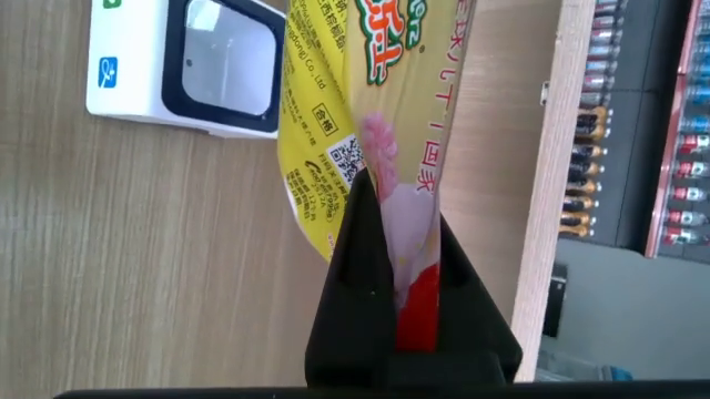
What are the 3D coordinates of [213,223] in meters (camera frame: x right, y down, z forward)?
(-0.124, 0.021, 0.322)

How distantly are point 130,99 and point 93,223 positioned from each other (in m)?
0.093

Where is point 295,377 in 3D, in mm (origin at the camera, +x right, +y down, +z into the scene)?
(-74, 230, 464)

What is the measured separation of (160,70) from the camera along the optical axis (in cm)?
20.7

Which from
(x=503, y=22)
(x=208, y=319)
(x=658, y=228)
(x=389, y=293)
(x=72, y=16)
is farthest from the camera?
(x=658, y=228)

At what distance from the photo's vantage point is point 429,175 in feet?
0.257

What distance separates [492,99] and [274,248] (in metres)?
0.338

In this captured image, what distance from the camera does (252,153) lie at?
1.135 feet

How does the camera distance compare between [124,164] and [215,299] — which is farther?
[215,299]

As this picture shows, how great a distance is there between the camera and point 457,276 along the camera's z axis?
0.084m

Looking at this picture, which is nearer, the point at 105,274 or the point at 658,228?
the point at 105,274

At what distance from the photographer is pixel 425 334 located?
7.3cm

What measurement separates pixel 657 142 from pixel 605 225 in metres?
0.447

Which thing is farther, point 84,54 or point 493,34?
point 493,34

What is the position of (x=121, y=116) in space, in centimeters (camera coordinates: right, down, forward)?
(-14.8, -5.3, 22.8)

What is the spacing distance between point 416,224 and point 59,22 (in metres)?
0.251

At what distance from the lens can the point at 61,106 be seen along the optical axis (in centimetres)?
21.6

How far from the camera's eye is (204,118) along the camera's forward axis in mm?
245

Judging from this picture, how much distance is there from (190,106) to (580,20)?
12.57 inches

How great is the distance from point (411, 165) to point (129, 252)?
26.0 cm

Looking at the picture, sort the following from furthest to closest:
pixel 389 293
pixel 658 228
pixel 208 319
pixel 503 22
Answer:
pixel 658 228, pixel 503 22, pixel 208 319, pixel 389 293

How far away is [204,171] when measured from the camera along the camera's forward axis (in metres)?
0.306

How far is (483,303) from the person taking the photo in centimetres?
7.8
